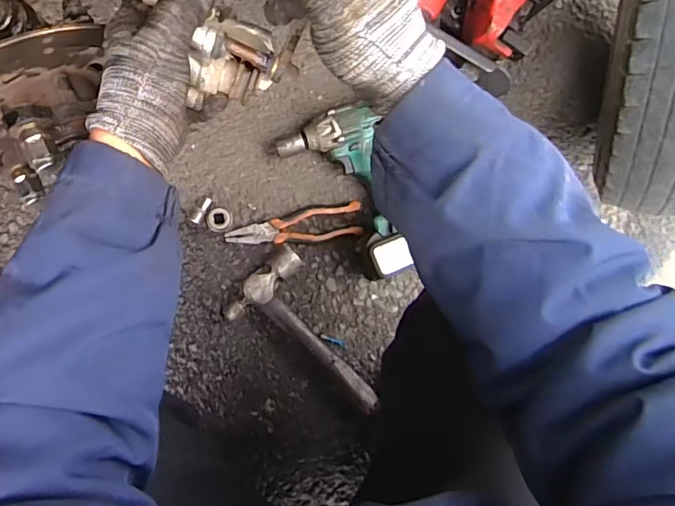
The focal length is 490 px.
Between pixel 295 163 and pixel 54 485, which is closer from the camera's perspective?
pixel 54 485

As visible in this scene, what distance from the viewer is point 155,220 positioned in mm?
299

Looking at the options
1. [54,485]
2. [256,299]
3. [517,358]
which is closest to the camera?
[54,485]

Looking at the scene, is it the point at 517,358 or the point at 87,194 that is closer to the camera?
the point at 87,194

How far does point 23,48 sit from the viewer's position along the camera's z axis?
29.2 cm

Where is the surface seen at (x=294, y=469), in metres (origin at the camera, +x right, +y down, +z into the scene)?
(-0.066, 0.305, 0.730)

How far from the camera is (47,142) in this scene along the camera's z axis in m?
0.31

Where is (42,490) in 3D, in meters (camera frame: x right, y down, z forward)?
(-0.142, 0.113, 0.234)

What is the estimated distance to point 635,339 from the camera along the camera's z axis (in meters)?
0.28

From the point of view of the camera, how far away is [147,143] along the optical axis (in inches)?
11.42

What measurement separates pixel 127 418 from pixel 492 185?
9.59 inches

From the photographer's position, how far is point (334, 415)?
731 mm

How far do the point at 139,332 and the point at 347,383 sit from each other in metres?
0.47

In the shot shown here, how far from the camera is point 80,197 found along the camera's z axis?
0.27 metres

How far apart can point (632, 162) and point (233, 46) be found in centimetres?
42.5

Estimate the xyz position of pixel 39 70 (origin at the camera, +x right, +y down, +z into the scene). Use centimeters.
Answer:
(-21.3, -13.0, 31.8)

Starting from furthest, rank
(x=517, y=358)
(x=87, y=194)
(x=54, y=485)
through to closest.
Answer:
(x=517, y=358) > (x=87, y=194) > (x=54, y=485)

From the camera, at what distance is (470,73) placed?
2.037 ft

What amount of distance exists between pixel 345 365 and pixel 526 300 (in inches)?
18.03

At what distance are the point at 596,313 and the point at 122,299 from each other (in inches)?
10.17

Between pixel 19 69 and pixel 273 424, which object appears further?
pixel 273 424

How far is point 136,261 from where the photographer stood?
0.888 feet

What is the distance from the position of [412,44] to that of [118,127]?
0.574 feet
